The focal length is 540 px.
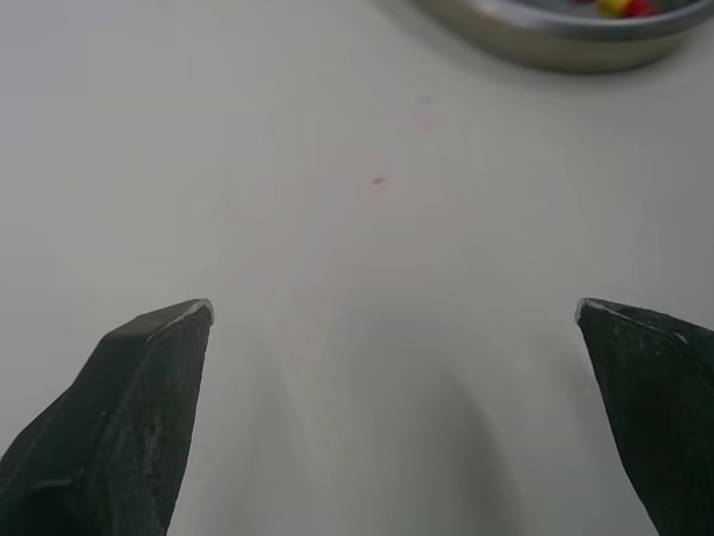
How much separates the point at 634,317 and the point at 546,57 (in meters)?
0.132

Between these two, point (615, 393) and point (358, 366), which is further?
point (358, 366)

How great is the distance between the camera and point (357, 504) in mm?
114

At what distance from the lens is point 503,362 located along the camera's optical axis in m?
0.130

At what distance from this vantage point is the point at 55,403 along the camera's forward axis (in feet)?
0.213

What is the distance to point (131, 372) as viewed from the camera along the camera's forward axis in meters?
0.066

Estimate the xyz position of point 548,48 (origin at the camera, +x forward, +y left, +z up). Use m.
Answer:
(0.183, -0.066, 0.076)

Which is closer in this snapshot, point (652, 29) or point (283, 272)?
point (283, 272)

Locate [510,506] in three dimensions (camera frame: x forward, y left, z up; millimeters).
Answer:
(114, -33, -51)

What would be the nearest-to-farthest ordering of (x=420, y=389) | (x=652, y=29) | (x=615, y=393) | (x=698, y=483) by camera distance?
1. (x=698, y=483)
2. (x=615, y=393)
3. (x=420, y=389)
4. (x=652, y=29)

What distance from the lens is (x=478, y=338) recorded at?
133 mm

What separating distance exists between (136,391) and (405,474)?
71 millimetres

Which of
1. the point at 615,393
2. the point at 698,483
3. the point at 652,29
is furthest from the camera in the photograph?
the point at 652,29

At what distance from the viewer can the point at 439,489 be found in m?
0.116

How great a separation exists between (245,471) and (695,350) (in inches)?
3.44

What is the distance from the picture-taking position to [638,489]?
8.3 centimetres

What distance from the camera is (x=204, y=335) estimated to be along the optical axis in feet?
0.319

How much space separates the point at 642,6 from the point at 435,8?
0.077 metres

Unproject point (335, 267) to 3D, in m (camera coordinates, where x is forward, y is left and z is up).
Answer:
(0.141, 0.006, 0.000)

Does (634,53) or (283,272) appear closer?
(283,272)

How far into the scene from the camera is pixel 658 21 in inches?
6.89

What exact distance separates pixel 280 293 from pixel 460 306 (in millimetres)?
46

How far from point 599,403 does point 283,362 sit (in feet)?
0.241
